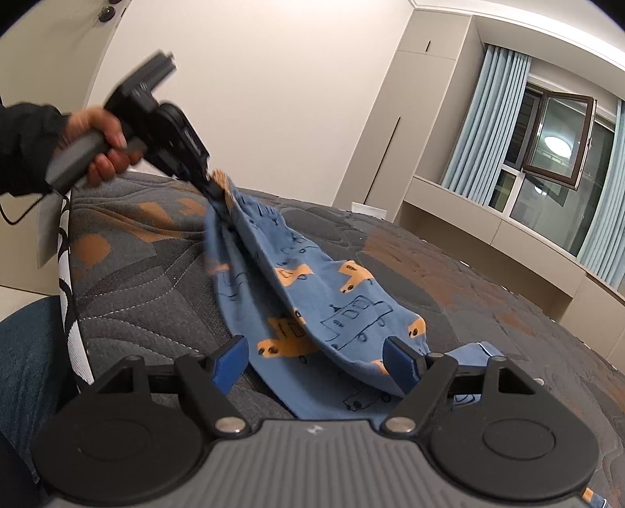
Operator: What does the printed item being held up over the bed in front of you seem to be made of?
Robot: Soft, thin fabric
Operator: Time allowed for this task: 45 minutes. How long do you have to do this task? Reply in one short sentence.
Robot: I have 45 minutes for this task.
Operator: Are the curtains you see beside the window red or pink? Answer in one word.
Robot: Blue
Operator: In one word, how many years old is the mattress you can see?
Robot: Unknown
Operator: Which of the bed @ [148, 265] and the point at [358, 190] is at the front, depth-wise?
Robot: The bed @ [148, 265]
